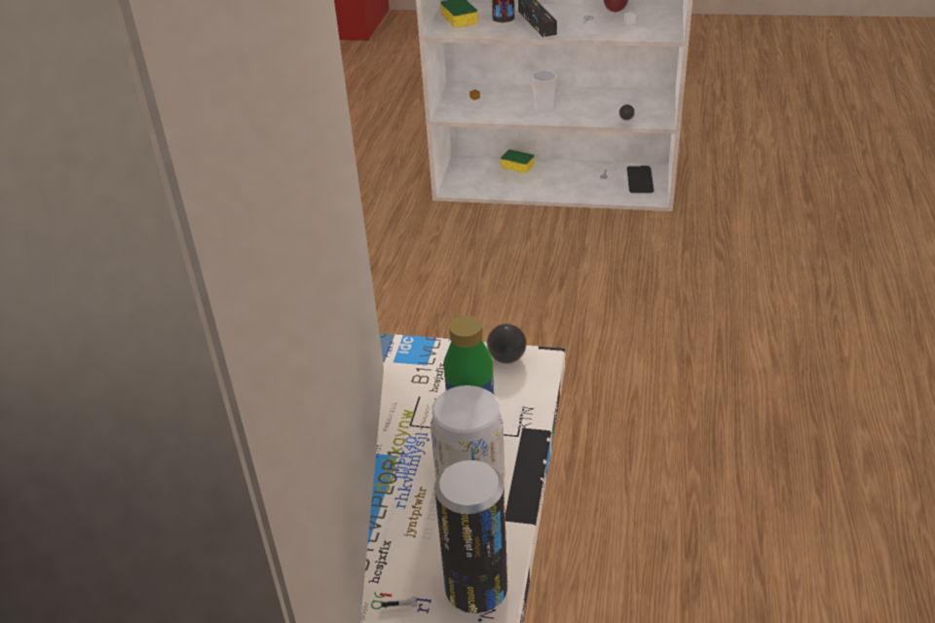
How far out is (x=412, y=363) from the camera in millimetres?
1054

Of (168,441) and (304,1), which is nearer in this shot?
(168,441)

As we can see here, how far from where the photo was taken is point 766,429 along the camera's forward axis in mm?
2085

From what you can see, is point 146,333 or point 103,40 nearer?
point 103,40

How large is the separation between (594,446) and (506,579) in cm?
129.2

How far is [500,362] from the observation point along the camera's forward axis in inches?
41.26

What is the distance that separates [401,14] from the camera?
13.357 ft

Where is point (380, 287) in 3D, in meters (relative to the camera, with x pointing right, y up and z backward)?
(-0.230, 0.063, -2.558)

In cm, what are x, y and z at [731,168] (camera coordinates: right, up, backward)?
(80.2, 43.3, -294.8)

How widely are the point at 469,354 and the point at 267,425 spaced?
15.29 inches

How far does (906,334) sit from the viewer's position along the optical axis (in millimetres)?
2307

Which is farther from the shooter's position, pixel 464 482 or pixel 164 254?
pixel 464 482

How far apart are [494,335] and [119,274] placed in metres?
0.654

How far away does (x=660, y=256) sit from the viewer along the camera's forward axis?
2.606 meters

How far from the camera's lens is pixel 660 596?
177.0 centimetres

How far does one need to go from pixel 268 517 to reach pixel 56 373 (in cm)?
13.2

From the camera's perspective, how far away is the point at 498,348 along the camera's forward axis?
1.021 metres
